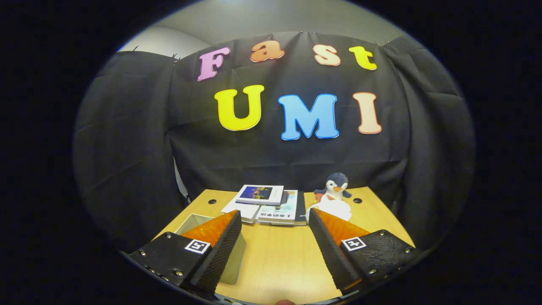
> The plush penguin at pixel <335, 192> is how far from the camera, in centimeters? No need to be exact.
58
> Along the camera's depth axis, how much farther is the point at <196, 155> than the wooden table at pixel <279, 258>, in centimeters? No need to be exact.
56
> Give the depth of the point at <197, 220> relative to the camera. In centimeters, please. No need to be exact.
40
